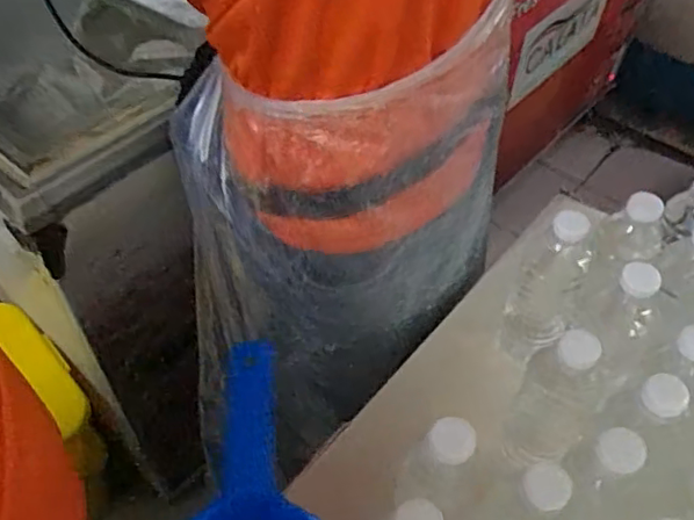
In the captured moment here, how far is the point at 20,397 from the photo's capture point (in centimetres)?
33.0

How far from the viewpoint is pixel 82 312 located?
89.1 cm

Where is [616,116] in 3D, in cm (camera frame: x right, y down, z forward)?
(88.5, -47.0, 224.2)

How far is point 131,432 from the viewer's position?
41.30 inches

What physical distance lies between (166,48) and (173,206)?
269mm

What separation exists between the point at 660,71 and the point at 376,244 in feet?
6.23

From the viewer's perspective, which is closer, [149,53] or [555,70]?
[149,53]

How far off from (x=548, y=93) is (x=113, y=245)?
1.28 m

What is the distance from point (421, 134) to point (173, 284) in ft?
1.62

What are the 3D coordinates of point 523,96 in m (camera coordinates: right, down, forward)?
(0.417, -0.385, 1.613)

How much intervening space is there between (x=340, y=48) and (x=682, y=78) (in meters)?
2.01

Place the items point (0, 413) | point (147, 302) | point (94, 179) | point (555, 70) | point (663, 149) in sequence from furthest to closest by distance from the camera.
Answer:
point (663, 149) > point (555, 70) > point (147, 302) > point (94, 179) > point (0, 413)

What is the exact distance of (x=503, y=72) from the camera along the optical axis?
556mm

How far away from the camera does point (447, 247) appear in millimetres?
644

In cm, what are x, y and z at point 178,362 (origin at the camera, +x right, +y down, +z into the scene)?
(-24.1, 14.7, 97.6)

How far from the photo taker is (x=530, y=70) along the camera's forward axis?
1.54 metres

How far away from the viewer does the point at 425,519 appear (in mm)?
397

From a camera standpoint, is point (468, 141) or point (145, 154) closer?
point (468, 141)

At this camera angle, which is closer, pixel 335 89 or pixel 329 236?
pixel 335 89

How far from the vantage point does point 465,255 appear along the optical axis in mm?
692

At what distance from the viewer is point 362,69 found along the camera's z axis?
460mm

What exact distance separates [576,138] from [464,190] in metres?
1.86

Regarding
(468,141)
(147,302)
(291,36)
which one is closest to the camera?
(291,36)
